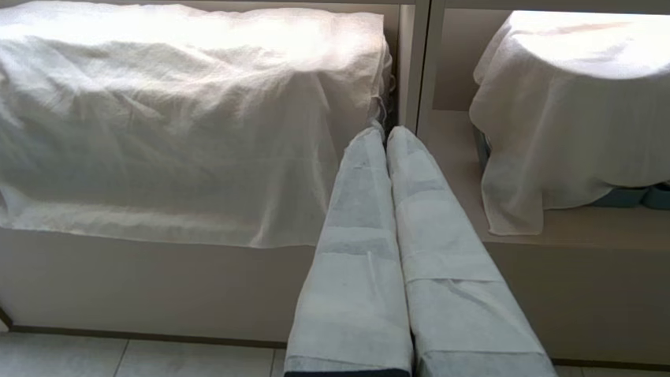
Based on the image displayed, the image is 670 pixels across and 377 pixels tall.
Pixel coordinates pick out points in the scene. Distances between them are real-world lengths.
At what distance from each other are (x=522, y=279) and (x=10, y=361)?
108.3 centimetres

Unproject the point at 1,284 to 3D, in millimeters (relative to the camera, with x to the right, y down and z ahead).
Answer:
(-665, 191, 1032)

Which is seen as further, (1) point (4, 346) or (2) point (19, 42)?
(1) point (4, 346)

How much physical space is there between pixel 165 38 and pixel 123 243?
0.358 meters

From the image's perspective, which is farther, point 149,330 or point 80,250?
point 149,330

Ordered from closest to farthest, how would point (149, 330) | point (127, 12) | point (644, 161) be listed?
point (644, 161) < point (127, 12) < point (149, 330)

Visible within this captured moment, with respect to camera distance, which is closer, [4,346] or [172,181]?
[172,181]

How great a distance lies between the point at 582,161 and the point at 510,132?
11.9cm

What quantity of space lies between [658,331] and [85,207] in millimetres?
1074

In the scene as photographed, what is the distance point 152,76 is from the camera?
2.722ft

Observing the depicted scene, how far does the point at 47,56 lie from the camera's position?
0.855 meters

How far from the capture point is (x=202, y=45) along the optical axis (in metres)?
0.849

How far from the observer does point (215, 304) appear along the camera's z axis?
1021 mm

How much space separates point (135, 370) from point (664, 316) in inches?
41.60

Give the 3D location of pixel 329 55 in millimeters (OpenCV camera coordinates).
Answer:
(-8, -209, 803)

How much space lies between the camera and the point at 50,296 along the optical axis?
3.432 ft

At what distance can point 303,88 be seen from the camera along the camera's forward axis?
77.2 centimetres

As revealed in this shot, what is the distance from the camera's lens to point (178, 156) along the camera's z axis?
0.834 meters

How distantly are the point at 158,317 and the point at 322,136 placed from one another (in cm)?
56.7

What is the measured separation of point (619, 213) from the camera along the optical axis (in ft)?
2.806

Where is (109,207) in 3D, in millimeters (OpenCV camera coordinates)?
(-380, 31, 873)

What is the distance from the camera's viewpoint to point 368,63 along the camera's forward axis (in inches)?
31.36

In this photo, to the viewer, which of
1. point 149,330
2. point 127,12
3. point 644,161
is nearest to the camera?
point 644,161
